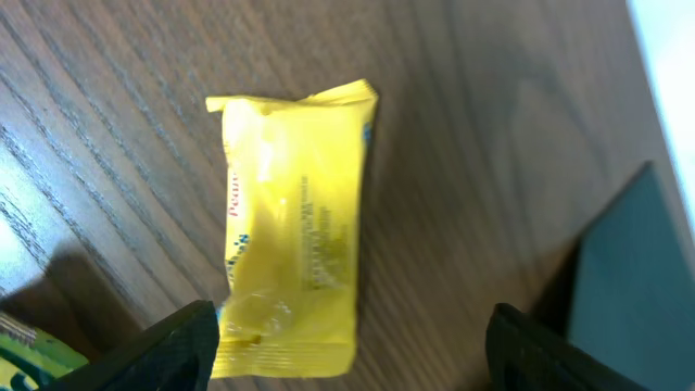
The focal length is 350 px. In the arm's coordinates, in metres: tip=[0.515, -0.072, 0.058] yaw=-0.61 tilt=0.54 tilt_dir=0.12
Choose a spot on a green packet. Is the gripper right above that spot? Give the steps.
Green packet: at (37, 358)
Where the gripper would land: (312, 283)
Error right in the image ≈ -0.082 m
Error up in the image ≈ -0.017 m
Image right, in the arm's axes = (cos(yaw), sin(yaw)) = (cos(-0.61), sin(-0.61)) = (0.820, -0.573)
Image up, in the arm's axes = (-sin(yaw), cos(yaw)) = (0.573, 0.820)
Move = error right × image right + error up × image up = -0.082 × (0.820, -0.573) + (-0.017) × (0.573, 0.820) = (-0.077, 0.033) m
Target = tip + move = (0.515, -0.072) + (-0.077, 0.033) = (0.438, -0.039) m
Distance to move = √((-0.077)² + 0.033²) = 0.084 m
Lined up (within 0.02 m)? 0.084 ≥ 0.02, so no
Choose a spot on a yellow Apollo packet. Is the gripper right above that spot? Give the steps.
Yellow Apollo packet: at (295, 141)
Where the gripper would land: (312, 283)
Error right in the image ≈ -0.004 m
Error up in the image ≈ 0.049 m
Image right, in the arm's axes = (cos(yaw), sin(yaw)) = (cos(-0.61), sin(-0.61)) = (0.820, -0.573)
Image up, in the arm's axes = (-sin(yaw), cos(yaw)) = (0.573, 0.820)
Move = error right × image right + error up × image up = -0.004 × (0.820, -0.573) + 0.049 × (0.573, 0.820) = (0.025, 0.042) m
Target = tip + move = (0.515, -0.072) + (0.025, 0.042) = (0.540, -0.030) m
Distance to move = √(0.025² + 0.042²) = 0.049 m
Lined up (within 0.02 m)? 0.049 ≥ 0.02, so no
